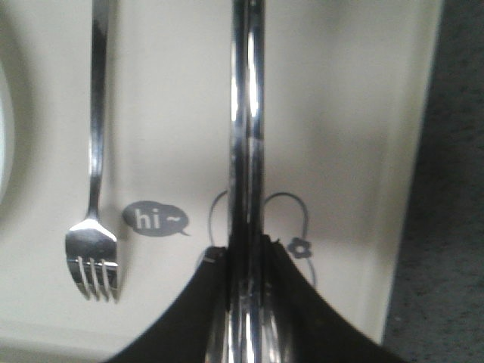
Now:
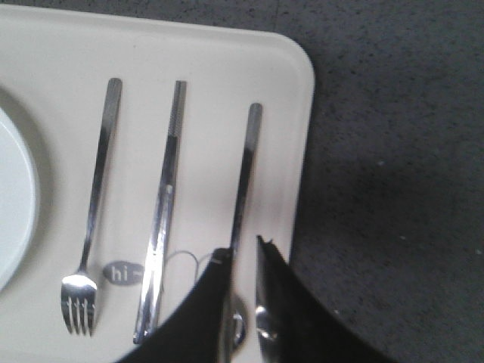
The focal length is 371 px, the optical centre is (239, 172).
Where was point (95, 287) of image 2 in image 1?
[114, 238]
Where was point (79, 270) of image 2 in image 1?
[88, 216]
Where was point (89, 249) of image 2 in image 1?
[99, 187]
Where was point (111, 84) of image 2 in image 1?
out of view
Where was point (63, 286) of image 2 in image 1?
[67, 238]
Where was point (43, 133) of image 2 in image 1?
[3, 2]
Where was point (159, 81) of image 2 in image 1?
out of view
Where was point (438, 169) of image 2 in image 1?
out of view
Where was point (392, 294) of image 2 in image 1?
out of view
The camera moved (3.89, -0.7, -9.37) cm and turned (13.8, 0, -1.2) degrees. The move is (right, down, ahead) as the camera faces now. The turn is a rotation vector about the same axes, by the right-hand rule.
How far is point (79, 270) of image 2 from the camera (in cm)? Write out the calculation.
In image 1: (88, 216)
Lens distortion: small
Corrected for the turn = (88, 216) rotated by (-13.8, 0, 1.2) degrees = (77, 308)
Shift in y = 308 − 270 = 38 px
Pixels from centre = 308 − 172 = 136 px
Depth = (focal length × move down − pixels from centre × move ahead) / shift = (371 × (-0.7) − 136 × (-9.37)) / 38 = (-259.7 − (-1274.32)) / 38 = 1014.62 / 38 = 26.7 cm
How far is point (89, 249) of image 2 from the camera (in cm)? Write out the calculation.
In image 1: (99, 187)
Lens distortion: small
Corrected for the turn = (99, 187) rotated by (-13.8, 0, 1.2) degrees = (92, 276)
Shift in y = 276 − 249 = 27 px
Pixels from centre = 276 − 172 = 104 px
Depth = (focal length × move down − pixels from centre × move ahead) / shift = (371 × (-0.7) − 104 × (-9.37)) / 27 = (-259.7 − (-974.48)) / 27 = 714.78 / 27 = 26.5 cm
